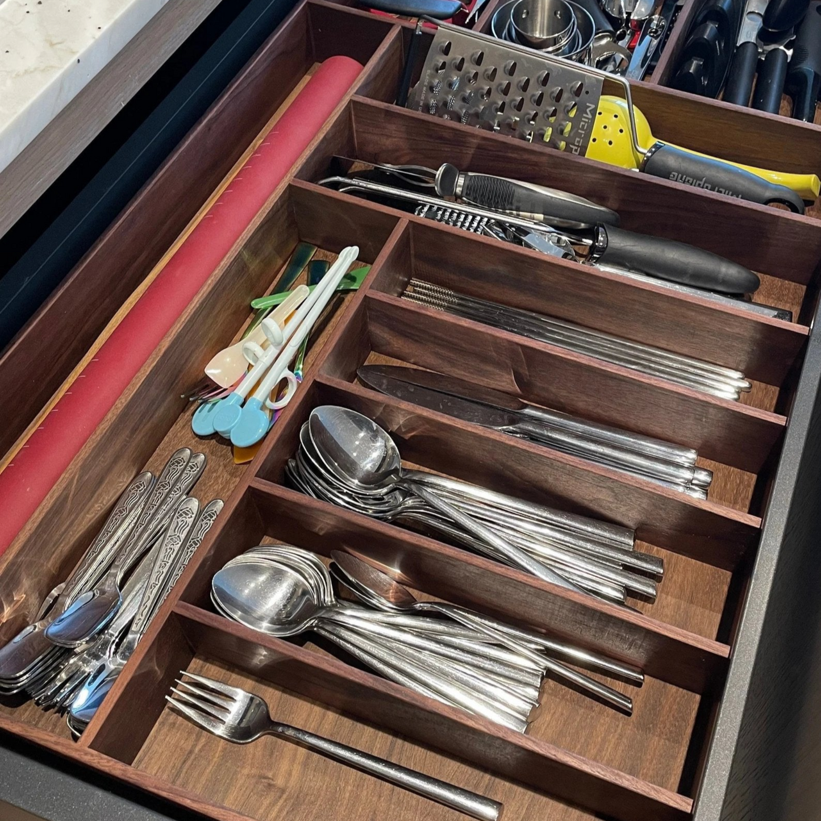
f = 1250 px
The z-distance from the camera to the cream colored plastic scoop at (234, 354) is 75.0cm.
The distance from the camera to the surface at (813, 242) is 77.5cm.
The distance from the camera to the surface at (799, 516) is 70.6cm.
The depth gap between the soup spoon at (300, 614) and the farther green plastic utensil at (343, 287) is 11.1cm.
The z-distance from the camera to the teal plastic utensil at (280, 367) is 73.0cm.
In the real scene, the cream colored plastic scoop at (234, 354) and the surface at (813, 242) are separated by 36.4cm, point to point.
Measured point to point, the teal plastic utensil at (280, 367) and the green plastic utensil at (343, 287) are 8.0cm apart.
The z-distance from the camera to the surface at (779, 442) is 70.0cm.
